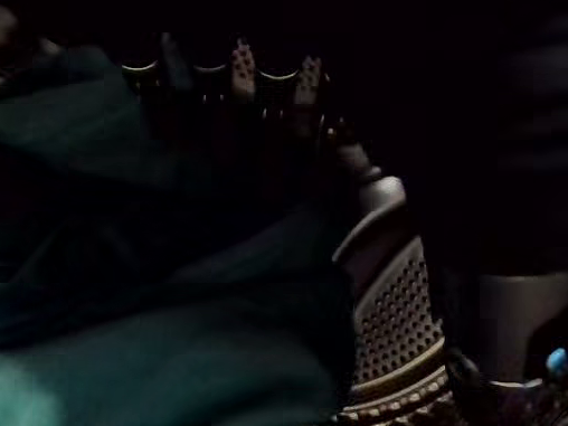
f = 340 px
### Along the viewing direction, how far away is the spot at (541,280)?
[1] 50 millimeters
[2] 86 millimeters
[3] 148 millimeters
[2]

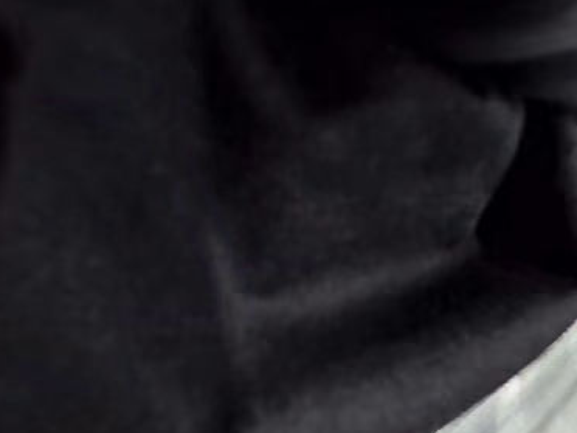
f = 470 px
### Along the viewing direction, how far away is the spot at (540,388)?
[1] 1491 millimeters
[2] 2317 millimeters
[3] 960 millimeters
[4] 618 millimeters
[3]

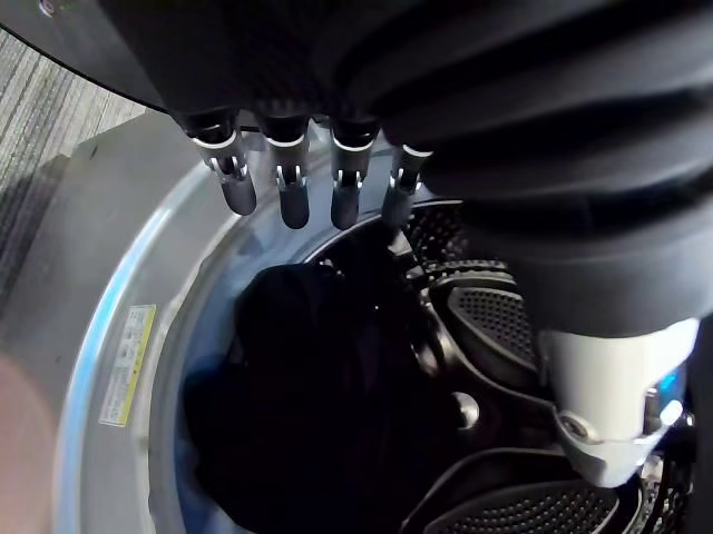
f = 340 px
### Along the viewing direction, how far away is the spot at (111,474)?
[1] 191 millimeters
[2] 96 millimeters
[1]

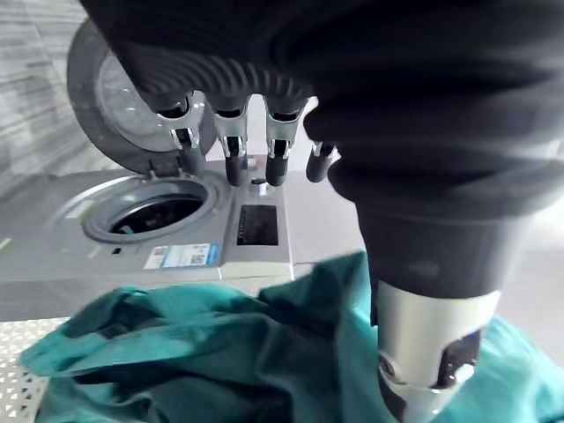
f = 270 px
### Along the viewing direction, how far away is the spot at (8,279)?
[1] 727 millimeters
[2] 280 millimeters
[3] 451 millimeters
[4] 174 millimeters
[3]

